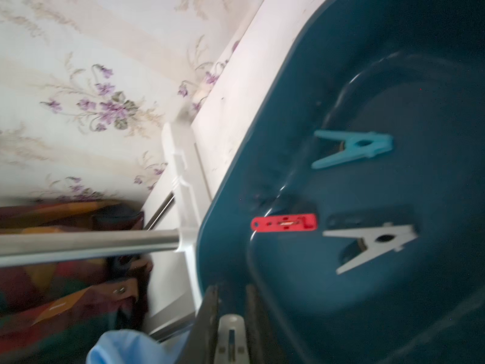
(1) Which is the farther of the teal clothespin at (363, 144) and the dark blue tray at (405, 69) from the gripper's fingertips?
Solution: The dark blue tray.
(2) Should the gripper move right or left so that it ends up farther from the red clothespin at (282, 223)?
Solution: Left.
(3) Considering only the image's vertical axis, to reach the red clothespin at (282, 223), which way does the teal clothespin at (363, 144) need to move?
Solution: Down.
